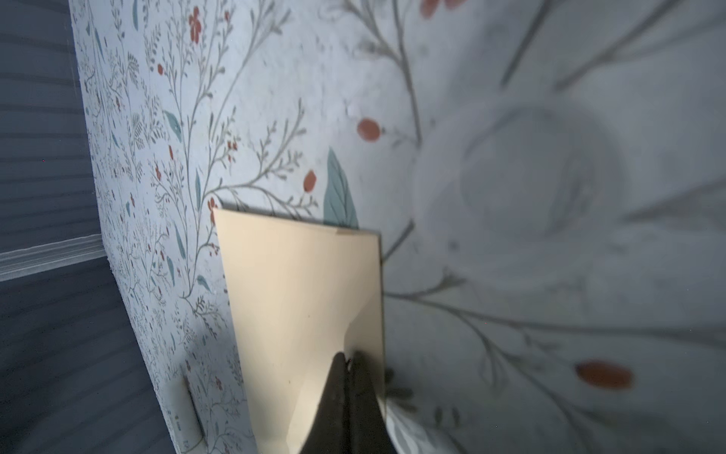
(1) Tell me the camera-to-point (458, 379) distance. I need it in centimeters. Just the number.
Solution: 6.9
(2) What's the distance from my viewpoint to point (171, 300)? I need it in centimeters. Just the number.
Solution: 28.7
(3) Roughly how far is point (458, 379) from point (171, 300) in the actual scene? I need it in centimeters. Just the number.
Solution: 32.0
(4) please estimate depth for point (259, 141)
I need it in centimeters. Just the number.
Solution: 10.8
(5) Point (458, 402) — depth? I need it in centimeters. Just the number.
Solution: 7.1
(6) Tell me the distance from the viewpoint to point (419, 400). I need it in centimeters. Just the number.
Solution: 8.0
